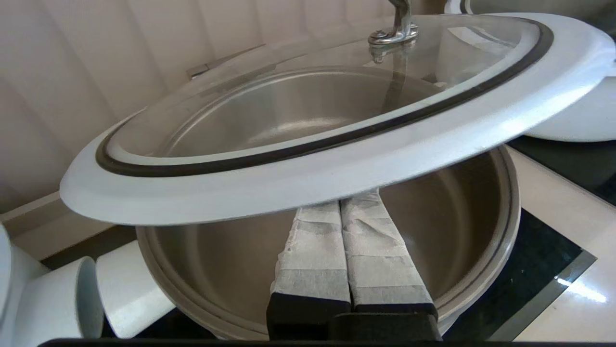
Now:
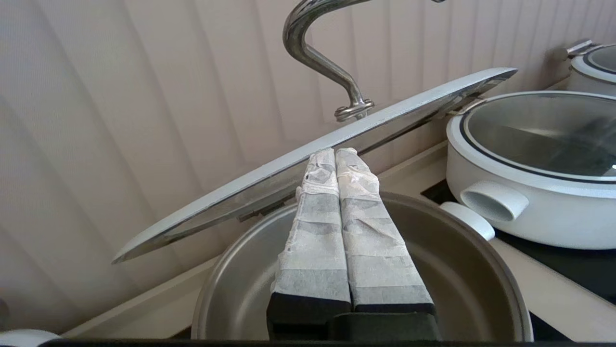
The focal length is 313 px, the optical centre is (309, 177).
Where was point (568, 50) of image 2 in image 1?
out of view
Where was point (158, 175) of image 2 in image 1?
[97, 37]
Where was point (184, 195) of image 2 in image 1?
[134, 68]
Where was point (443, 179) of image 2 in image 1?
[433, 74]
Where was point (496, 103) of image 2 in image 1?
out of view
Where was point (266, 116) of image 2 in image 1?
out of view
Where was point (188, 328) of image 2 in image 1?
hidden
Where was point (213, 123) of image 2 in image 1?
out of view
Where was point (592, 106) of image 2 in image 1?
out of view
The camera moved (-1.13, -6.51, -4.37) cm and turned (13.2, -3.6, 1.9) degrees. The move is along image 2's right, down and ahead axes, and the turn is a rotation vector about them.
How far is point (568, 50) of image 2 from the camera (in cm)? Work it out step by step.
Match in image 1: out of view, so can't triangulate
Depth ≈ 78.2 cm
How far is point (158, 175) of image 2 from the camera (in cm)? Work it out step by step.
Match in image 1: (97, 37)
Lens distortion: small
With the camera's turn undone = (97, 37) rotated by (-13.2, 3.6, -1.9) degrees = (134, 126)
Shift in y = 126 − 175 = -49 px
Pixels from centre = 126 − 177 = -51 px
Depth = (focal length × move down − pixels from centre × move ahead) ÷ shift = (313 × (-6.51) − (-51) × (-4.37)) ÷ (-49) = (-2037.63 − 222.87) ÷ (-49) = -2260.5 ÷ (-49) = 46.1 cm
